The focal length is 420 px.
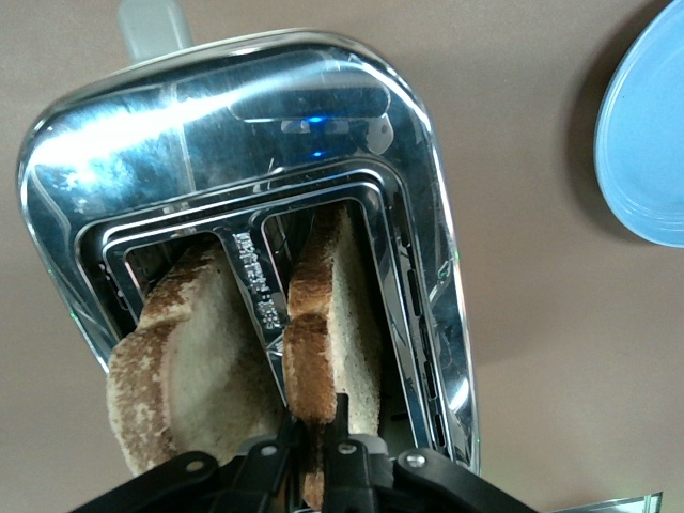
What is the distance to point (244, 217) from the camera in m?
0.14

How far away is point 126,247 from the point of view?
5.86 inches

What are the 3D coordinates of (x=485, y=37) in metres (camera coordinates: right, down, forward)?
(0.098, -0.156, 0.288)

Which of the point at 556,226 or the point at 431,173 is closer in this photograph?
the point at 431,173

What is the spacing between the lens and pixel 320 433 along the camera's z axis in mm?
134

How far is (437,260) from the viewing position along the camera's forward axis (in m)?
0.16

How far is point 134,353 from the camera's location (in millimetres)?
133

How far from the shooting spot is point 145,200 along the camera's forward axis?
0.457ft

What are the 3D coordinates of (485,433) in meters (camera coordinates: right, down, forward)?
(0.150, 0.185, 0.440)

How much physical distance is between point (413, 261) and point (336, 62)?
7.3 centimetres

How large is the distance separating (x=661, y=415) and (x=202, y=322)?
0.51m

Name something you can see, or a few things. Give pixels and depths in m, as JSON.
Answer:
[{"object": "toast slice", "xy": [331, 331], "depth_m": 0.145}]

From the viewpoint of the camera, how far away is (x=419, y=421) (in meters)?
0.19

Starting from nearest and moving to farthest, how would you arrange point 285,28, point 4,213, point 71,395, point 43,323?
point 285,28, point 4,213, point 43,323, point 71,395

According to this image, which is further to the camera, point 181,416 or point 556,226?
point 556,226

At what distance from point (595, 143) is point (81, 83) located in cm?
37.1

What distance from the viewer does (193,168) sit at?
0.14 meters

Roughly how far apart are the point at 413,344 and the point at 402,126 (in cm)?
8.6
